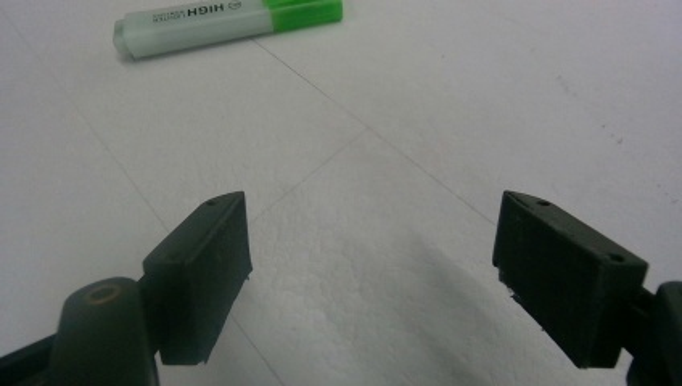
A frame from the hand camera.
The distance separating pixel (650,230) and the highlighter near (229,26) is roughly 21 centimeters.
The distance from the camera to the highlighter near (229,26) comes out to 18 centimeters.
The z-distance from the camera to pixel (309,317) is 12 centimeters.
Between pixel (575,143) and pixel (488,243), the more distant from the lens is pixel (575,143).
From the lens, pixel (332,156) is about 15 centimeters away.
